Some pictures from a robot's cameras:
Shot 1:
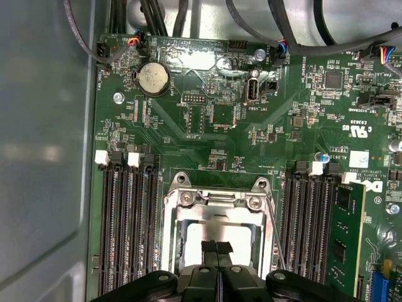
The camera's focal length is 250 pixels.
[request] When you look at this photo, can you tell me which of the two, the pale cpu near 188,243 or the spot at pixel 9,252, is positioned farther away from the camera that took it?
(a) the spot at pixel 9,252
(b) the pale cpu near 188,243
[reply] (b)
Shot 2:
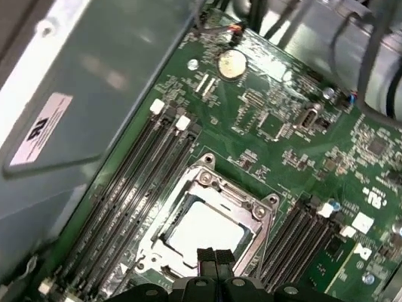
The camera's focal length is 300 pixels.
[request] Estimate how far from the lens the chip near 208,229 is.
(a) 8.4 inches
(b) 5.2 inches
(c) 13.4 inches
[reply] (a)
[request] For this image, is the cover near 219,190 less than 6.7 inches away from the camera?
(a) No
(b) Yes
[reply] (a)
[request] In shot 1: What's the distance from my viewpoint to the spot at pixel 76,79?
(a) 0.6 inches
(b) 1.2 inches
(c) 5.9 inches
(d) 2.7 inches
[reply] (c)
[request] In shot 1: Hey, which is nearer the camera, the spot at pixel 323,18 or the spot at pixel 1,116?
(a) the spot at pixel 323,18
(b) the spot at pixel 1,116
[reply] (b)
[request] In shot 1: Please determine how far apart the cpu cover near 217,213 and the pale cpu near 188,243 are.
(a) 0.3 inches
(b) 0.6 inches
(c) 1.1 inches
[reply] (c)
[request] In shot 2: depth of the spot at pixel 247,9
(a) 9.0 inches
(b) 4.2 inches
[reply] (a)
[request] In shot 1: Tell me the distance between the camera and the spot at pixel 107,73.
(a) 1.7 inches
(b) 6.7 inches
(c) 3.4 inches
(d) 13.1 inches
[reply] (b)
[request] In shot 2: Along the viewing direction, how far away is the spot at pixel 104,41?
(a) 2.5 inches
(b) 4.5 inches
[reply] (b)
